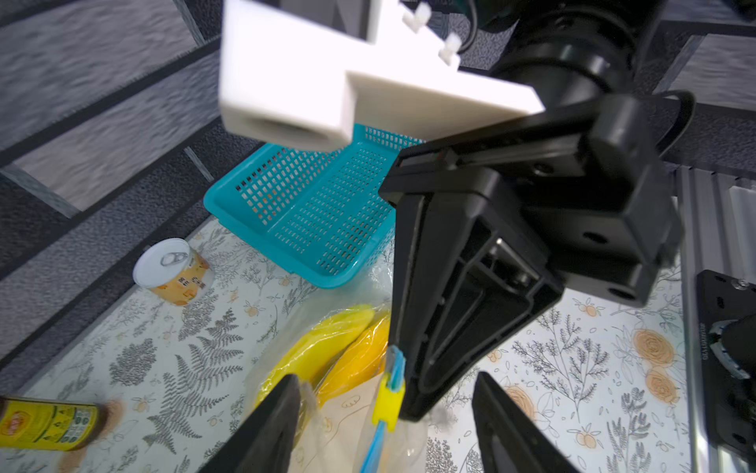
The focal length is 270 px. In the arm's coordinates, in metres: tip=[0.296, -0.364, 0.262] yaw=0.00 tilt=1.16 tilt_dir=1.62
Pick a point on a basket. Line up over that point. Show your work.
Basket: pixel (310, 213)
Spot straight below the gripper: (382, 385)
Gap right in the image ≈ -0.151 m
Gap up in the image ≈ 0.307 m
Image right, in the arm's axes = (cos(yaw), sin(yaw)) = (cos(0.00), sin(0.00)) = (1.000, 0.000)
Image up, in the arm's axes = (-sin(yaw), cos(yaw)) = (0.000, 1.000)
Move = gap right × image right + gap up × image up = -0.151 × (1.000, 0.000) + 0.307 × (0.000, 1.000) = (-0.151, 0.307) m
Goal = tip + move = (0.296, -0.364) + (-0.151, 0.307) = (0.145, -0.057) m
Distance to move = √((-0.151)² + 0.307²) = 0.342 m
Lined up to begin with (within 0.02 m)? 0.342 ≥ 0.02, so no
